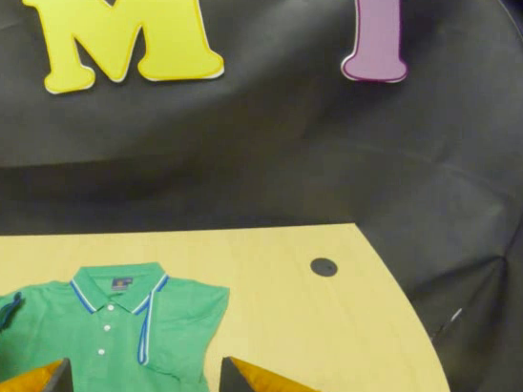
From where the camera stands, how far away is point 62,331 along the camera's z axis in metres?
0.34

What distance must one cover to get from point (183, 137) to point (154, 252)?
256mm

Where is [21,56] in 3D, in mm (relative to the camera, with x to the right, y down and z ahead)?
(-409, -334, 392)

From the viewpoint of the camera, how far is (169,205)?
625 millimetres

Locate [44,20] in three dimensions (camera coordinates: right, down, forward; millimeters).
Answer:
(-340, -396, 371)

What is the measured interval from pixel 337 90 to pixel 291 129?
0.13m

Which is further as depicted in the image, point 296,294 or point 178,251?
point 178,251

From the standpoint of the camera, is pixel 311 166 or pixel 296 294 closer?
pixel 296 294

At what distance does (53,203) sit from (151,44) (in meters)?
0.45

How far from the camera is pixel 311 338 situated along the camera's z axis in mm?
424

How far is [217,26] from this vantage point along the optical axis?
0.44 meters

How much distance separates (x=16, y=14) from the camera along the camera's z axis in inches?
13.66

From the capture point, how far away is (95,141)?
0.52m

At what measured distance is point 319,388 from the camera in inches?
13.56

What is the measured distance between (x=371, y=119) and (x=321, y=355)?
1.565ft

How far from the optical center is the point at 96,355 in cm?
31.9

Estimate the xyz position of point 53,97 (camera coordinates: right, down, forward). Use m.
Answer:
(-0.367, -0.230, 0.452)

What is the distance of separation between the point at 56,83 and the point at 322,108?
0.50m

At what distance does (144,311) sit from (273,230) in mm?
346

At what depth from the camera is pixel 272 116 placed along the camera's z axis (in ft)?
1.81

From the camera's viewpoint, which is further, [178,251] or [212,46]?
[178,251]
